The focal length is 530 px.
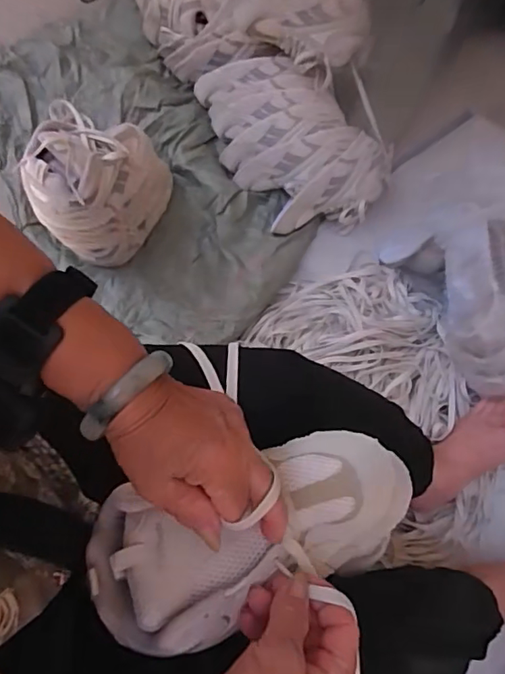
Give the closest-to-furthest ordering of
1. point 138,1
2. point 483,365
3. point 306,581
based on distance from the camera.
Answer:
point 306,581
point 483,365
point 138,1

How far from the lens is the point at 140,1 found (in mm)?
1063

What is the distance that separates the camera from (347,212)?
0.85m

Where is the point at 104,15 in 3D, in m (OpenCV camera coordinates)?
(-0.295, -0.642, 1.062)

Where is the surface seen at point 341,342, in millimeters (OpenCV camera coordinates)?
(120, 7, 717)

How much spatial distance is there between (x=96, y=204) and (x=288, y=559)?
1.786ft

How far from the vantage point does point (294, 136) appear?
0.82 m

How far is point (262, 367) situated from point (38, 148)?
0.46m

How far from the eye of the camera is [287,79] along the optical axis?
0.84 m

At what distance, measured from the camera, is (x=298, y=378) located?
1.579 ft

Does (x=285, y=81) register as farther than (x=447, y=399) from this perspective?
Yes

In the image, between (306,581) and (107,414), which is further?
(306,581)

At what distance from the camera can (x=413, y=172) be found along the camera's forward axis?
0.88m

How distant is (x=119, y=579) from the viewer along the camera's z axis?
0.35 meters

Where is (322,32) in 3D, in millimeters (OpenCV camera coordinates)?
(105, -458, 800)

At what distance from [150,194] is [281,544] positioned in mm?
679

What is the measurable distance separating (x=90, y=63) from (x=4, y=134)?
8.16 inches

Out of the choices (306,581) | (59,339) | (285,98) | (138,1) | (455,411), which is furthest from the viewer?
(138,1)

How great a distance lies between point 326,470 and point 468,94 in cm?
94.1

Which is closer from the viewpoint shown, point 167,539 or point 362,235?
point 167,539

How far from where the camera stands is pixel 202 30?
91.5cm

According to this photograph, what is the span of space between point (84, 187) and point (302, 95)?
37.2 centimetres

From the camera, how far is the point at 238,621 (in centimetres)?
33.7
